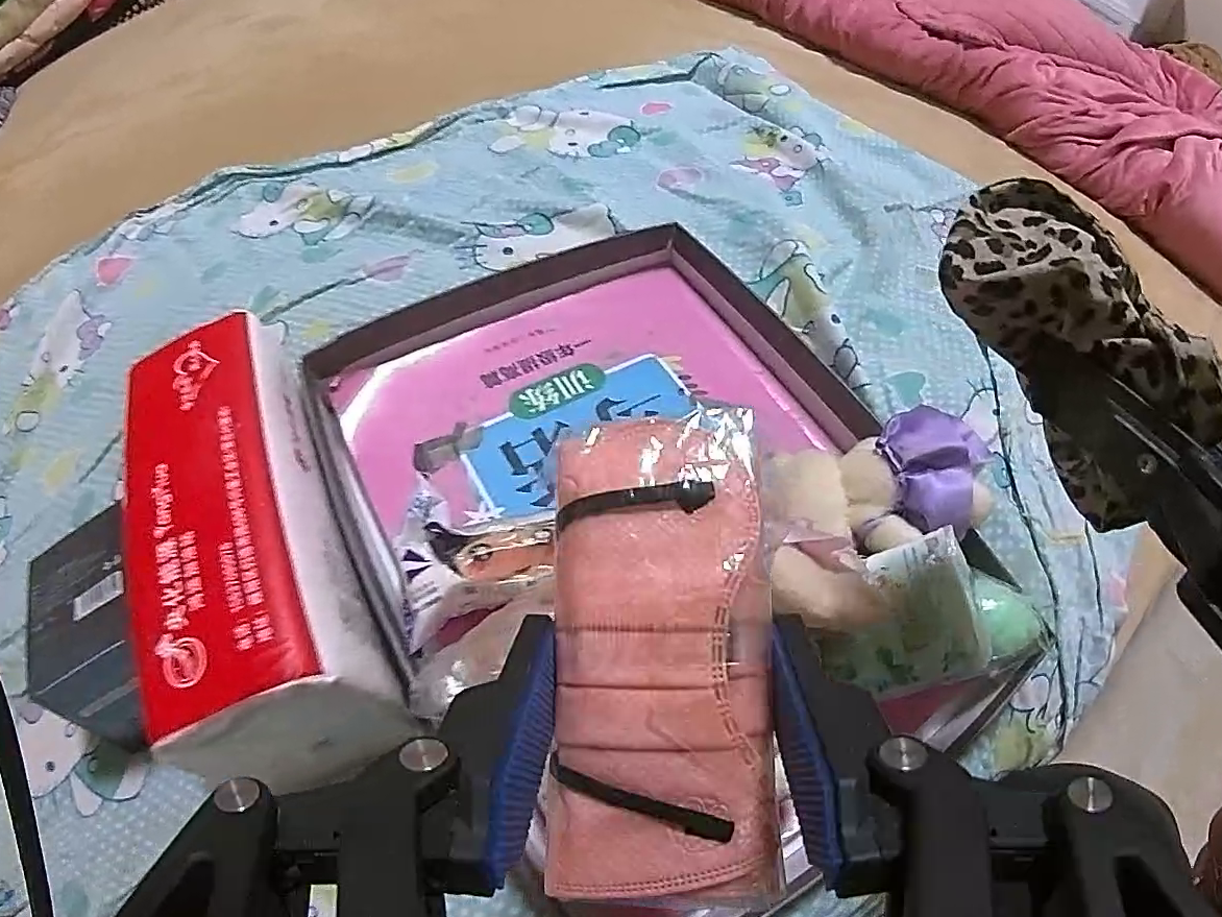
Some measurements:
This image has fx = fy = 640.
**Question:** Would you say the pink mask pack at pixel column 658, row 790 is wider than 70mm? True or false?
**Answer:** False

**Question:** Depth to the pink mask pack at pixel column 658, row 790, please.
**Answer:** 4.0in

